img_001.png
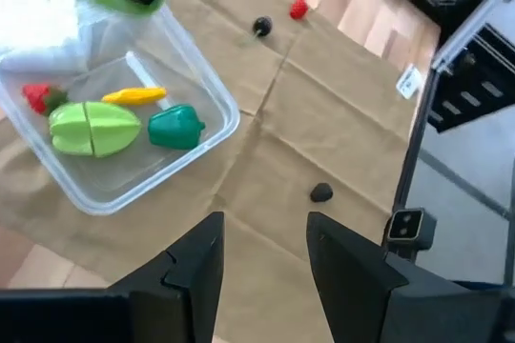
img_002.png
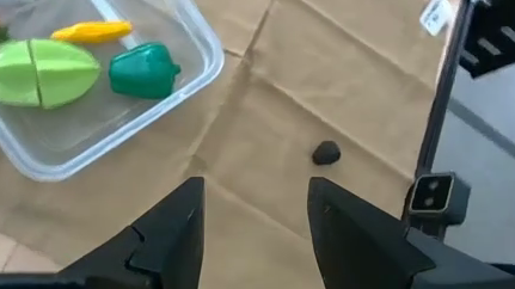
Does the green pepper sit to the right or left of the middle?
left
